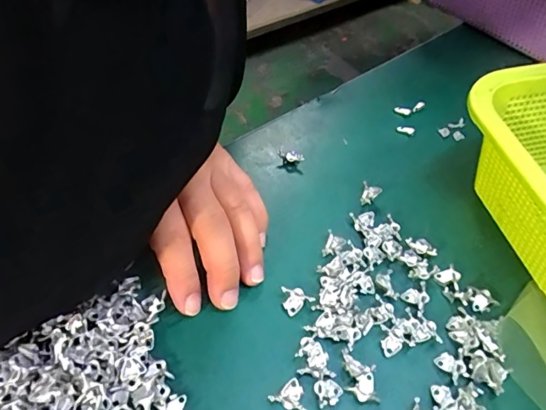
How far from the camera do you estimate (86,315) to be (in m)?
0.226

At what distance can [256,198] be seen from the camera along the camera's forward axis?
0.867ft

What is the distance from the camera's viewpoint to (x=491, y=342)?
8.87 inches

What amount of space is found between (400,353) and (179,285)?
0.119 metres

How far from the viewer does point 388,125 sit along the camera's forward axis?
1.104 feet

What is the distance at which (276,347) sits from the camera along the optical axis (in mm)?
228

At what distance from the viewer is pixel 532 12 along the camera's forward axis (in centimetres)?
35.1

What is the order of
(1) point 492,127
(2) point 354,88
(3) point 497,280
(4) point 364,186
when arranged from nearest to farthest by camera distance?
1. (1) point 492,127
2. (3) point 497,280
3. (4) point 364,186
4. (2) point 354,88

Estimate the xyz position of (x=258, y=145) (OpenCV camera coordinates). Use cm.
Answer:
(-1.0, -4.3, 31.7)

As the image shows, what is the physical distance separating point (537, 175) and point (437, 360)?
0.335 ft

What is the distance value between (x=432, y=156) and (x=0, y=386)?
0.949 ft

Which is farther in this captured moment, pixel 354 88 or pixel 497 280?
pixel 354 88

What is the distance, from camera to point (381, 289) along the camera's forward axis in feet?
0.803

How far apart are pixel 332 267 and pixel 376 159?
0.101 meters

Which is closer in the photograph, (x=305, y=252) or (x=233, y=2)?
(x=233, y=2)

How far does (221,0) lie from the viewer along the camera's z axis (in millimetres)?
208

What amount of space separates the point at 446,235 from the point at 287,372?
0.130 metres

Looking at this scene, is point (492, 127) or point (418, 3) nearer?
point (492, 127)

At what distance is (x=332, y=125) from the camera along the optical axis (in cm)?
33.2

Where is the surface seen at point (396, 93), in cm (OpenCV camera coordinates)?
(9.9, -8.9, 35.5)

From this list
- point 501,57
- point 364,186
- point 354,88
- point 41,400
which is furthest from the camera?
point 501,57

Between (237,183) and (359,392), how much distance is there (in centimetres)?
13.0

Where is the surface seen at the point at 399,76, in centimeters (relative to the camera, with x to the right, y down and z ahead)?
(10.5, -10.6, 36.8)
